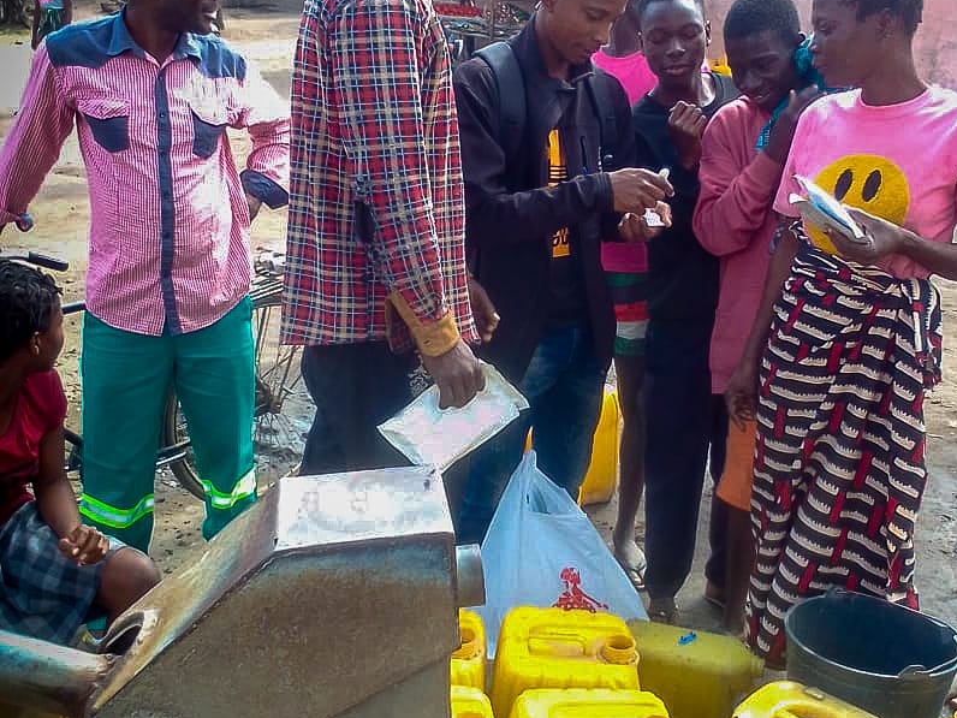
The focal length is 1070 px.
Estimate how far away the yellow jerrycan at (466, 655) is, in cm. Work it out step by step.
Edge pixels: (469, 610), (469, 688)
True size ≈ 16.7 cm
Size in pixels = 688 − 610 = 78 px
Distance from the camera = focal length × true size / size in pixels = 1070 × 16.7 / 78 = 229.1 cm
